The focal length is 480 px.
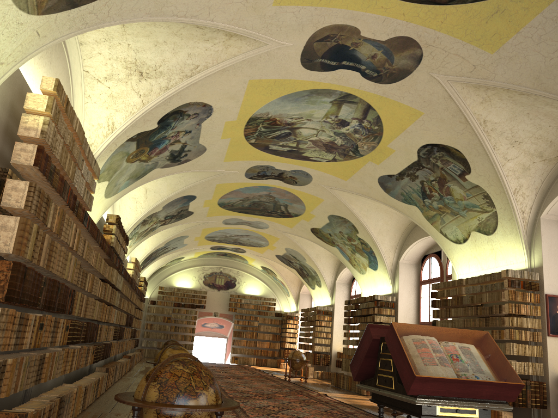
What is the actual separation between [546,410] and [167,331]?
26.3 metres

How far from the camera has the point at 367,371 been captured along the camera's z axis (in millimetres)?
6314

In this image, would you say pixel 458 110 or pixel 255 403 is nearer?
pixel 458 110

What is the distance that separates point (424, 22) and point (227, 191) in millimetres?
11767

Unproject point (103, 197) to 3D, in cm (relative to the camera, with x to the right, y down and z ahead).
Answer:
(-455, -55, 1251)

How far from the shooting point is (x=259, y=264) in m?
35.0

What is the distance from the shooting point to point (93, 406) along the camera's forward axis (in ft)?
33.7

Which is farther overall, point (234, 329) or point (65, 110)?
point (234, 329)

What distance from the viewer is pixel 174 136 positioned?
487 inches

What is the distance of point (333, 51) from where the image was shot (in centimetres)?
985

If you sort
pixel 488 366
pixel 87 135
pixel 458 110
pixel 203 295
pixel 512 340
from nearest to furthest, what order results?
pixel 488 366 → pixel 87 135 → pixel 458 110 → pixel 512 340 → pixel 203 295

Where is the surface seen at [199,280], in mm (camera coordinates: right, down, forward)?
(-5794, 4491, 35309)

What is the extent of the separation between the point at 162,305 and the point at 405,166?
24.1 metres

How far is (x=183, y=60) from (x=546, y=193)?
9.27m

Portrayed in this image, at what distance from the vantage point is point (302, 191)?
739 inches

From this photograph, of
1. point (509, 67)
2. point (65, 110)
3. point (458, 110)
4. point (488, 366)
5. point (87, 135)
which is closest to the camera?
point (488, 366)

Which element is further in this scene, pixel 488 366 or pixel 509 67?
pixel 509 67

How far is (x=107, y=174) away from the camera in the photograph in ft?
38.2

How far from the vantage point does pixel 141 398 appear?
463 cm

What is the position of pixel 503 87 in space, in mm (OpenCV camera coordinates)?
(4506, -2631, 9710)

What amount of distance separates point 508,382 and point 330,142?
9980 millimetres

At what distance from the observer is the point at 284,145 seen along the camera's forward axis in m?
14.7

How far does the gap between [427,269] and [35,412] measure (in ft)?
52.1
